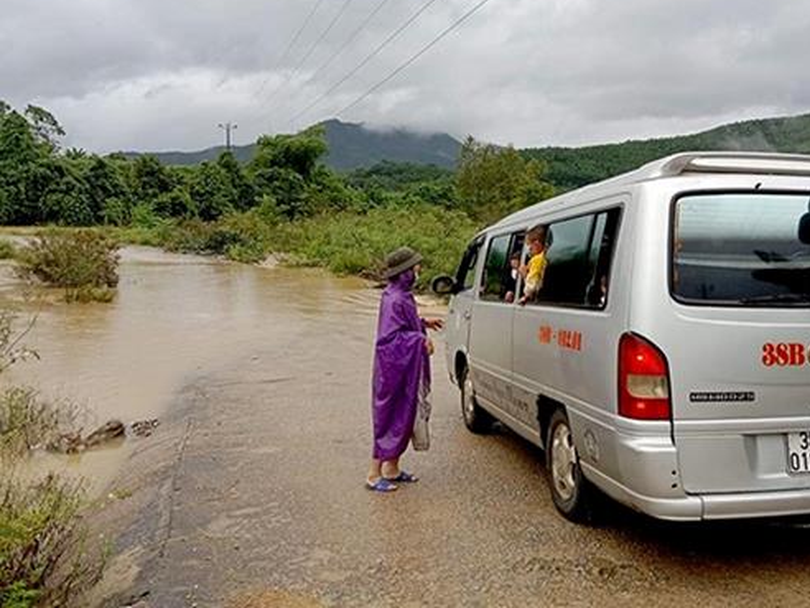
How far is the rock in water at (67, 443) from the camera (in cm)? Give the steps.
Edge pixels: (47, 448), (87, 444)
Real span ≈ 38.4 cm
Span in the image = √((87 − 47)² + (448 − 444)²) = 40 px
Focal length ≈ 840 px
Distance from the camera = focal length × real span ÷ span in the image = 840 × 38.4 ÷ 40 = 806.4 cm
